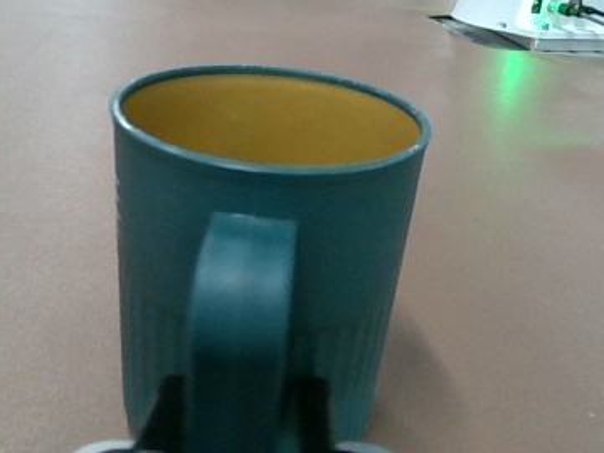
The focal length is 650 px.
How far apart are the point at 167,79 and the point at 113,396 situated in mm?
95

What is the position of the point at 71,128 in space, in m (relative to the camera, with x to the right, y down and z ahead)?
(-0.138, -0.058, 0.381)

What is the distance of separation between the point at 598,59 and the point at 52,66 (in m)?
0.583

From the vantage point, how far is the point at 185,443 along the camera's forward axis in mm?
127

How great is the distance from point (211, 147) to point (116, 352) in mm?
76

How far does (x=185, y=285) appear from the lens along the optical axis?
0.474ft

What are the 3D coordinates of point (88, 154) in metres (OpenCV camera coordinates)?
(-0.117, -0.040, 0.351)

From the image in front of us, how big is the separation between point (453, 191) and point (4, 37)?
1.388ft

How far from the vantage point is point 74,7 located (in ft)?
2.277

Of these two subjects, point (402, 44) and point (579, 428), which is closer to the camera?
point (579, 428)

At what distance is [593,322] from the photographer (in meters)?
0.261

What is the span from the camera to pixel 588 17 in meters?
0.723

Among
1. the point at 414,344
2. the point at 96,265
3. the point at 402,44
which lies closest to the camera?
the point at 414,344

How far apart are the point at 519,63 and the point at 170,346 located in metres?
0.609

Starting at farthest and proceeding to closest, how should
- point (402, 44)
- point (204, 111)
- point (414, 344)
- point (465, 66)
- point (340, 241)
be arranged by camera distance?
point (402, 44) → point (465, 66) → point (414, 344) → point (204, 111) → point (340, 241)

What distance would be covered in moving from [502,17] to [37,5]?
0.531 m

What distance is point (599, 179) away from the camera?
39.7 centimetres

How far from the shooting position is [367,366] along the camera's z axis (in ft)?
0.550

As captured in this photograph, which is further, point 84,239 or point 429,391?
point 84,239

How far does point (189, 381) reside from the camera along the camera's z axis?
4.76 inches

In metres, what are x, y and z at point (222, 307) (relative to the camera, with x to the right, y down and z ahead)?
(-0.014, 0.014, 0.117)

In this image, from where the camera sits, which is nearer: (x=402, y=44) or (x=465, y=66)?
(x=465, y=66)

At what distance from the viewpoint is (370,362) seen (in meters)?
0.169
